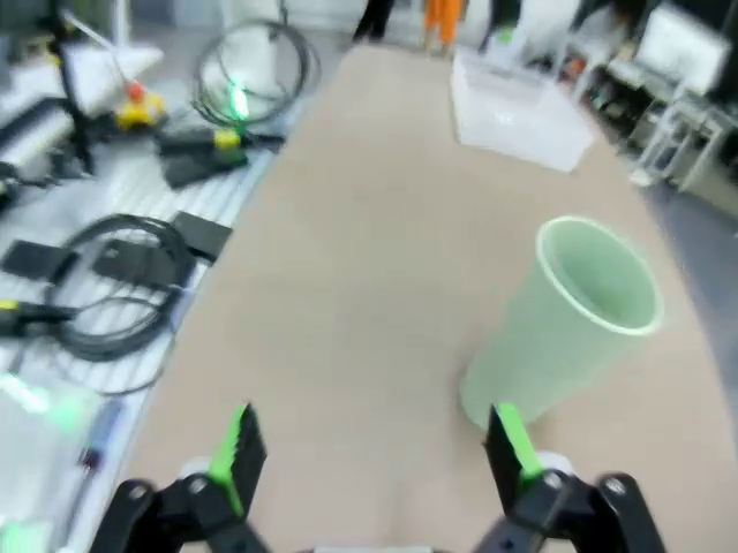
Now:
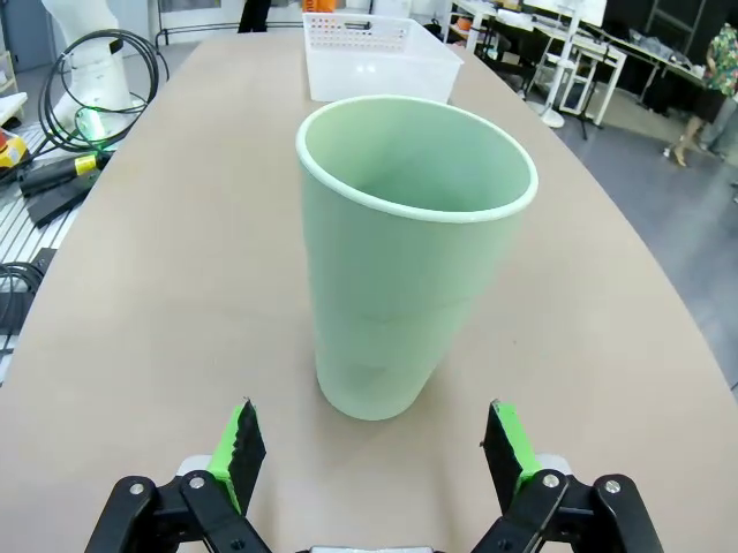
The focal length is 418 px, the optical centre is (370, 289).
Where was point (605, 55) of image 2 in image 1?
[702, 125]
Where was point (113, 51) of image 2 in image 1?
[270, 40]
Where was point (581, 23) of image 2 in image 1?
[686, 90]
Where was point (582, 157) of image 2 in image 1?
[662, 221]
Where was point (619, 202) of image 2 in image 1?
[687, 273]
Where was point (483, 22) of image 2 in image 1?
[595, 70]
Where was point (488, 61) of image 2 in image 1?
[593, 110]
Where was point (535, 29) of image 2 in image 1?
[642, 86]
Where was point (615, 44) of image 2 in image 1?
[713, 115]
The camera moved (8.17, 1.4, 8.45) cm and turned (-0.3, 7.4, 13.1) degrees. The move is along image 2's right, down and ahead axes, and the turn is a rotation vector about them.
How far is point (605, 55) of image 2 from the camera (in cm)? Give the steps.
Same point in image 1: (702, 125)
Lens distortion: too large to triangulate
Depth: about 244.2 cm
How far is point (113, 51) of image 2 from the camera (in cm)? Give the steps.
Same point in image 1: (270, 40)
Lens distortion: too large to triangulate
Depth: about 57.3 cm
